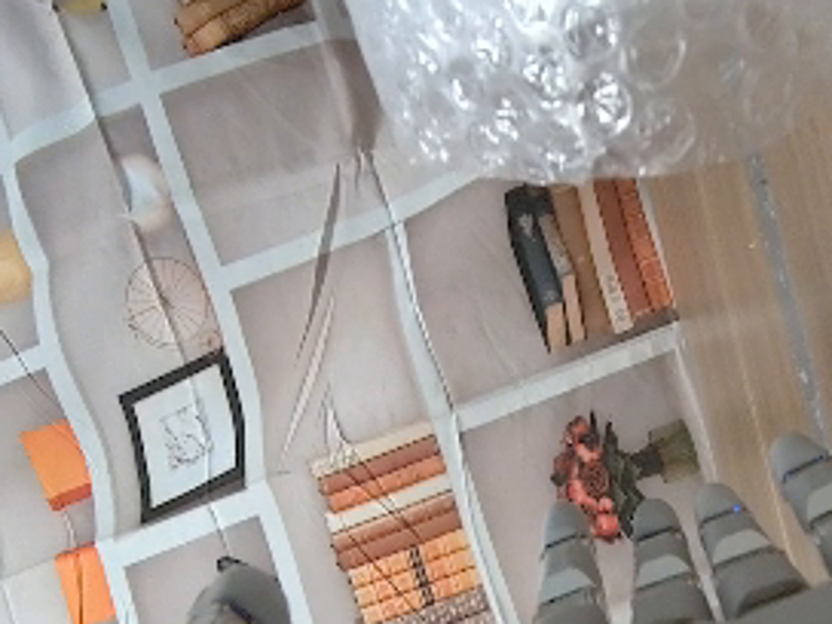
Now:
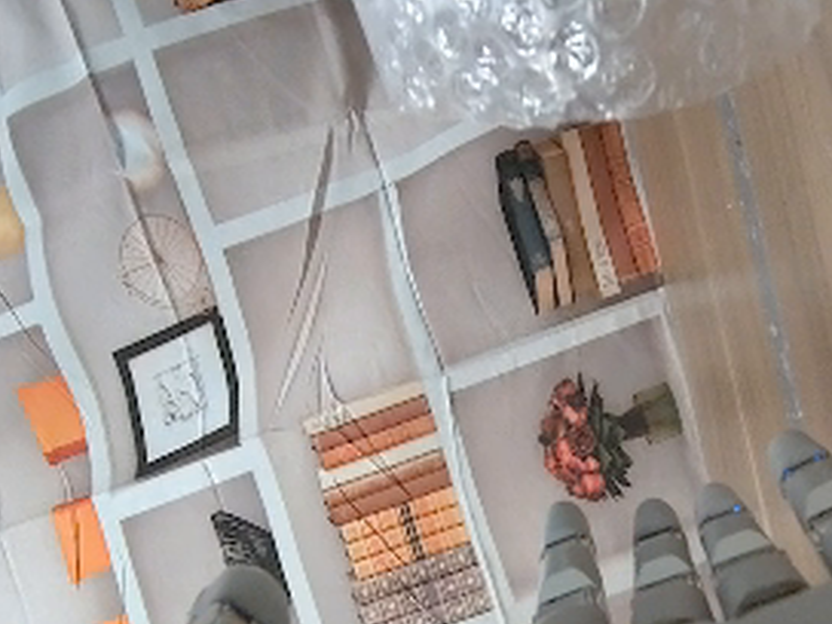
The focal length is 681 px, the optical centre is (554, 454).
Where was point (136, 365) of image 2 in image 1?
[141, 408]
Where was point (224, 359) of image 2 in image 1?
[230, 400]
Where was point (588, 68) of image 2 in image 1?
[620, 121]
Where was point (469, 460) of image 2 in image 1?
[480, 500]
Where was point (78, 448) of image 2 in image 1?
[82, 493]
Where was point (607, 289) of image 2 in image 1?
[619, 324]
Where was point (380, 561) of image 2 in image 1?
[389, 606]
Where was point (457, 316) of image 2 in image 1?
[466, 354]
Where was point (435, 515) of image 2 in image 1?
[446, 558]
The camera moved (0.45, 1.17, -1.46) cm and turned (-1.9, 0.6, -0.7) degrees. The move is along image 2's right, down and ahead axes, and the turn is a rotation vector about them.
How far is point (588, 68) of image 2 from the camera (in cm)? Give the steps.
Match in image 1: (620, 121)
Lens distortion: small, but non-square pixels can throw off triangulation
Estimated depth ~ 13.5 cm
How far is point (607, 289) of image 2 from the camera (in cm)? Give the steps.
Match in image 1: (619, 324)
Lens distortion: small, but non-square pixels can throw off triangulation
Estimated depth ~ 56.0 cm
